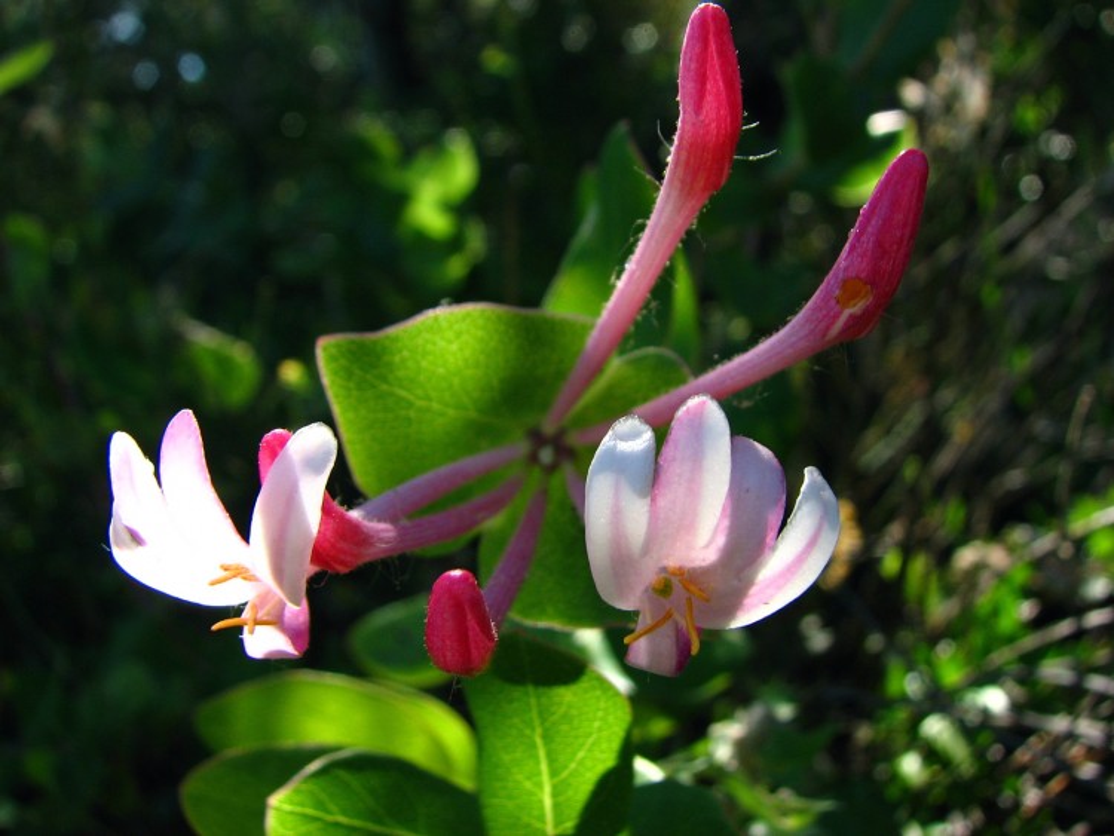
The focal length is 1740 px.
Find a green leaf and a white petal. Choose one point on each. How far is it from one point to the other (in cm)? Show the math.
Green leaf: pixel (343, 719), depth ≈ 16.0 cm
White petal: pixel (620, 511), depth ≈ 11.1 cm
Difference across the image ≈ 3.2 cm
Depth difference = 16.0 - 11.1 = 4.9 cm
Total distance = √(difference across the image² + depth difference²) = √(3.2² + 4.9²) = 5.9 cm
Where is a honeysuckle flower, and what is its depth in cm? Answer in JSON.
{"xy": [697, 530], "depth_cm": 11.3}
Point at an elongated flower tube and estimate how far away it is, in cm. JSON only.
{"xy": [832, 299], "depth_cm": 12.7}
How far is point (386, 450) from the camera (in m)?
0.145
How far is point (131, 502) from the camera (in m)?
0.121
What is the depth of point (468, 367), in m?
0.143
